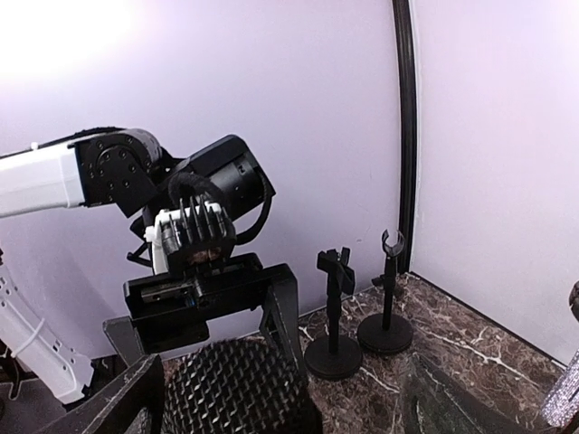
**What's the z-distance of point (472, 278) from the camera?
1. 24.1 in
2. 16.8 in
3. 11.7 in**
1

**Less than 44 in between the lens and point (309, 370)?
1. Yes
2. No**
1

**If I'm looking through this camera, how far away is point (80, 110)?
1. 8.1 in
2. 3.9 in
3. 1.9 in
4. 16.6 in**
4

